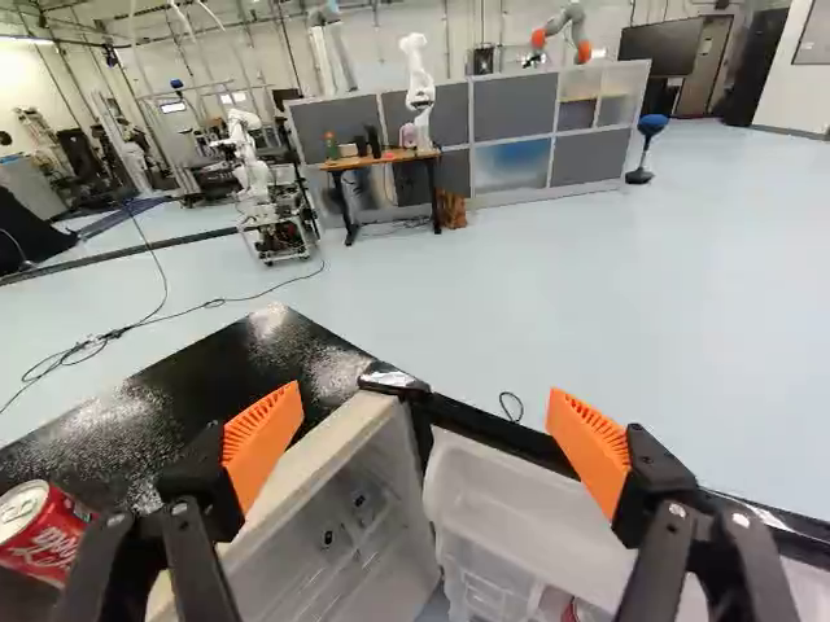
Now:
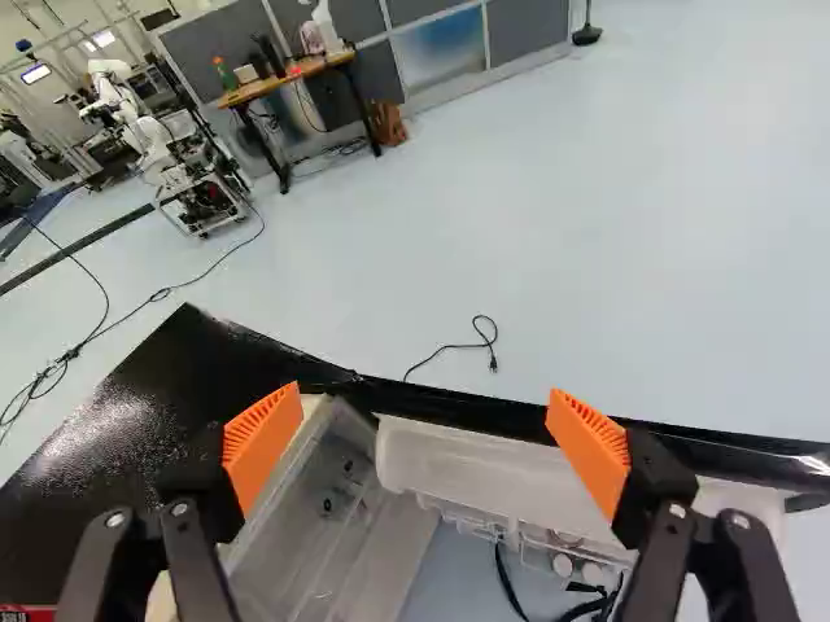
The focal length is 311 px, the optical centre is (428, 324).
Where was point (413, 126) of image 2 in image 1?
[473, 217]
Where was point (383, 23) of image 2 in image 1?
[467, 137]
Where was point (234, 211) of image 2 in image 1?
[301, 250]
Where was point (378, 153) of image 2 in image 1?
[437, 232]
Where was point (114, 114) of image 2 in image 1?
[236, 152]
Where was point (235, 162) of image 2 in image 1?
[315, 212]
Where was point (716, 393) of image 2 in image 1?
hidden
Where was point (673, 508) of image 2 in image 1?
on the gripper
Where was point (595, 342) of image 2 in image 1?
hidden
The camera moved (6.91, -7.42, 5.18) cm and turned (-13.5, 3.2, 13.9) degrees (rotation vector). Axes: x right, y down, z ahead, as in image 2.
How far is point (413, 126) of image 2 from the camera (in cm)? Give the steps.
Same point in image 1: (473, 217)
Lens distortion: small
Without the rotation = (473, 217) rotated by (13.5, -3.2, -13.9) degrees = (420, 121)
Shift in x = 420 - 413 = 7 px, too small to triangulate
Depth by eye ≈ 296.1 cm
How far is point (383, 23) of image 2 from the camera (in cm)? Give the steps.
Same point in image 1: (467, 137)
Lens distortion: small
Without the rotation = (467, 137) rotated by (13.5, -3.2, -13.9) degrees = (390, 16)
Shift in x = 390 - 383 = 7 px, too small to triangulate
Depth by eye ≈ 257.1 cm
